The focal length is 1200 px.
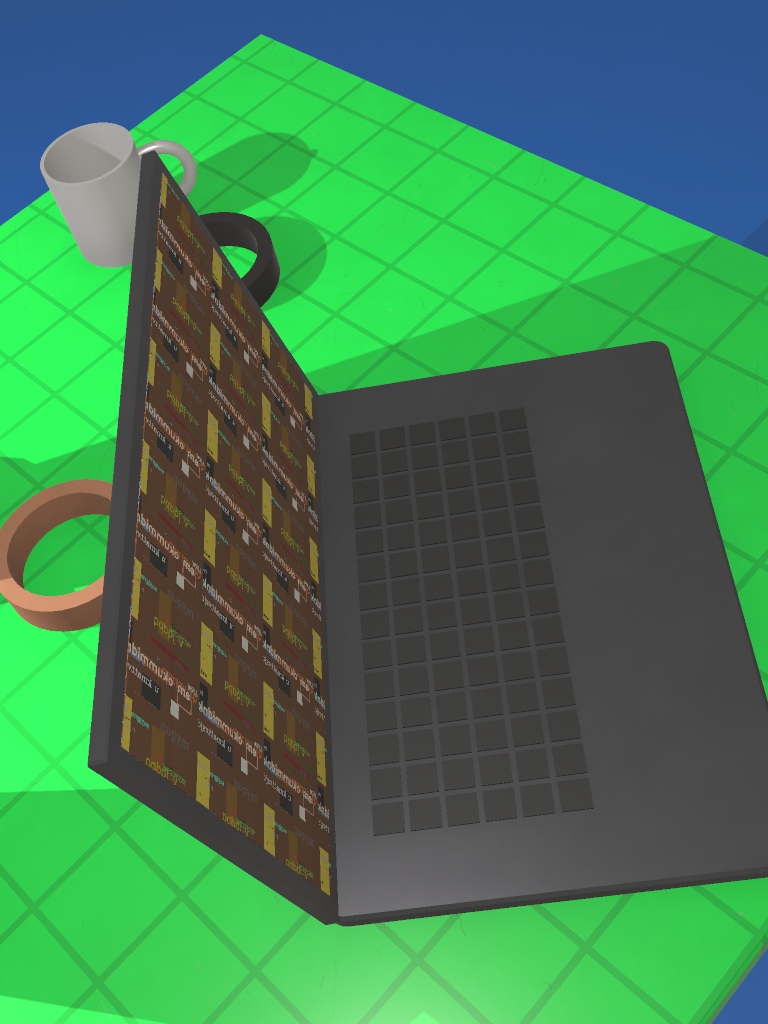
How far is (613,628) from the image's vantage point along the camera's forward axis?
64.9 centimetres

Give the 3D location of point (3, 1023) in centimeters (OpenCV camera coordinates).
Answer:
(-18.9, 25.4, 59.3)

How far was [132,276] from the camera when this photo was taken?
22.45 inches

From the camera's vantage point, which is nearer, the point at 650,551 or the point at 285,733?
the point at 285,733

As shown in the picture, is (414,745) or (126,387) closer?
(126,387)

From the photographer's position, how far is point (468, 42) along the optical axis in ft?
7.013

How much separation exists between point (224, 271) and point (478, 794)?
319 mm

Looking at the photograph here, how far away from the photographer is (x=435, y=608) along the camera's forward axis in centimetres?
67.4

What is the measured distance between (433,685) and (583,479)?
6.22 inches

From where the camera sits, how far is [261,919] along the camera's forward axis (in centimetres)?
60.1

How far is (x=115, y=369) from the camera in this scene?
33.31 inches

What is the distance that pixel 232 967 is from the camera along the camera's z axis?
1.935 feet

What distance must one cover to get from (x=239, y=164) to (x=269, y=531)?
0.438 meters

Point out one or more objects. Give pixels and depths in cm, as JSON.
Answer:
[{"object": "mug", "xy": [108, 195], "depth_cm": 85.8}]

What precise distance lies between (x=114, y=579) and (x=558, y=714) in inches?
10.37

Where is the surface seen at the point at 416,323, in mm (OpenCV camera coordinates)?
(22, -130, 822)

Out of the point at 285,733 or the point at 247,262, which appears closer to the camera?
the point at 285,733

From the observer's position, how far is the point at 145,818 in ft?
2.111
